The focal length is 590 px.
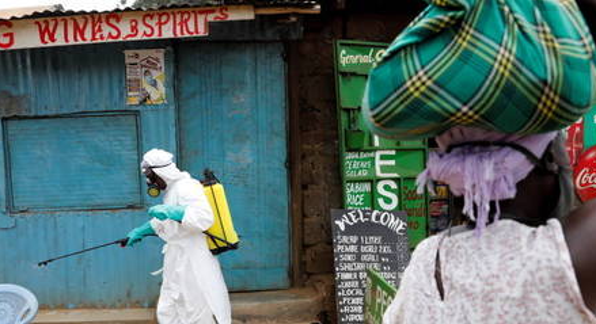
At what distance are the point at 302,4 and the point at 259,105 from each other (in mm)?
1114

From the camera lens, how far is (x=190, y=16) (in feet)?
16.8

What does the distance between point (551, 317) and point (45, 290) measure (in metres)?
5.71

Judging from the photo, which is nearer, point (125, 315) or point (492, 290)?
point (492, 290)

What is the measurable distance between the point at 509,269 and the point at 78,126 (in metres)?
5.40

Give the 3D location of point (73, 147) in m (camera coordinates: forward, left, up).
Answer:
(5.72, 2.21, 0.15)

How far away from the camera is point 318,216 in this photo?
5969mm

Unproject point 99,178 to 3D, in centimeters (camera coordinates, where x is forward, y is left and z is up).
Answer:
(572, 196, -16)

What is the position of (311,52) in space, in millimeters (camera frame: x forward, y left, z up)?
(5899, -131, 1090)

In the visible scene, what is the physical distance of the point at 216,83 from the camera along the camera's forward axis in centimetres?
581

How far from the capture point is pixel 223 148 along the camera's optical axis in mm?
5851

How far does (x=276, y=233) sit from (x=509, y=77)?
5.16 metres

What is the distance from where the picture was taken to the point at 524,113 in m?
0.89

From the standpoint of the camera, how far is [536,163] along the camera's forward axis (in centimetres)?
101

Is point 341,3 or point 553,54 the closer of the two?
point 553,54

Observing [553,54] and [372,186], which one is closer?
[553,54]

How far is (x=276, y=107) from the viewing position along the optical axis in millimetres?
5854

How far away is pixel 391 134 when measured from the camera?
1.01 m

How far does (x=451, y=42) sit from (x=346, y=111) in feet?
16.3

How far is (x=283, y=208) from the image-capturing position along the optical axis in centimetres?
592

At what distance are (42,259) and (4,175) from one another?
2.99 ft
